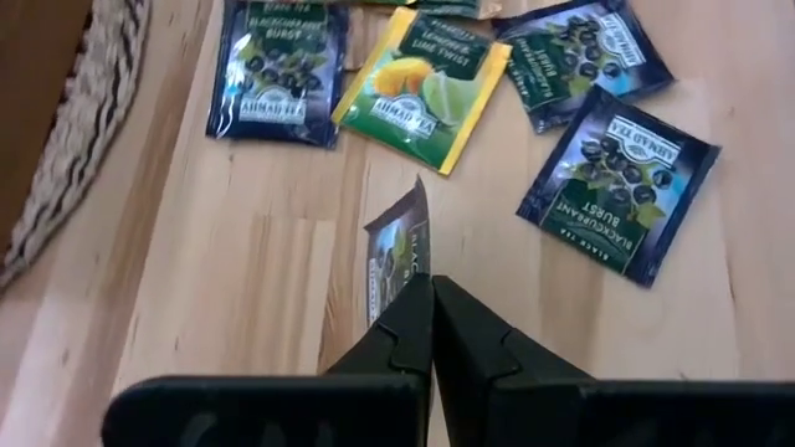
In the picture, is the dark tea sachet at pixel (277, 93) further left or further right than the lemon tea sachet at pixel (415, 98)?
Left

Does the lemon tea sachet at pixel (415, 98) have a width above 3 centimetres? Answer yes or no.
Yes

